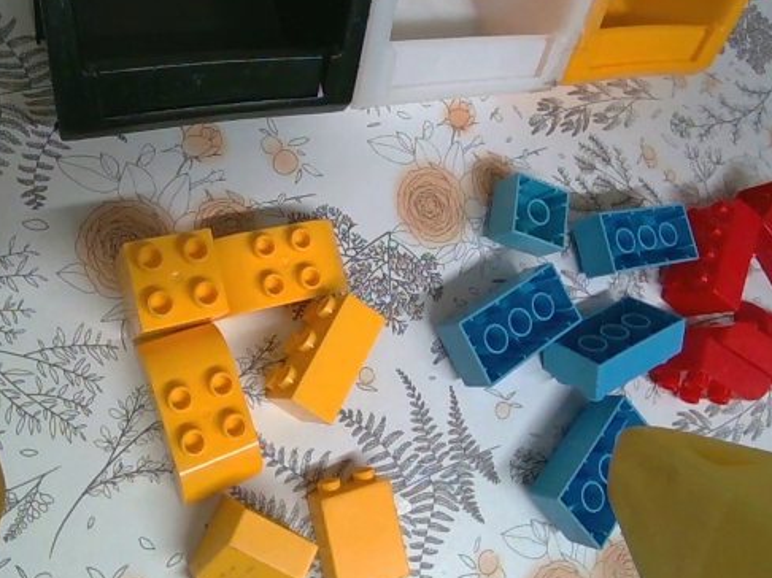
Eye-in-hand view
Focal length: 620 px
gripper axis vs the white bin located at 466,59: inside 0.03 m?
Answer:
nope
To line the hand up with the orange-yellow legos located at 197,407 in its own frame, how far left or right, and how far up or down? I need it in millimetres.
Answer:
You'd move 38 mm to the left and 85 mm down.
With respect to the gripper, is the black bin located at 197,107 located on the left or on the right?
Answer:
Pretty sure it's left.
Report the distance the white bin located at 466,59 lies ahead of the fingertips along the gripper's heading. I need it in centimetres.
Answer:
Roughly 21.8 cm ahead of the tips.
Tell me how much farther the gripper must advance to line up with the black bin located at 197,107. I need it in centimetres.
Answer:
16.6 cm along the approach axis.
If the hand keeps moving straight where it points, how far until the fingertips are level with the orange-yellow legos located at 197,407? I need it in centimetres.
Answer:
10.7 cm in the pointing direction.
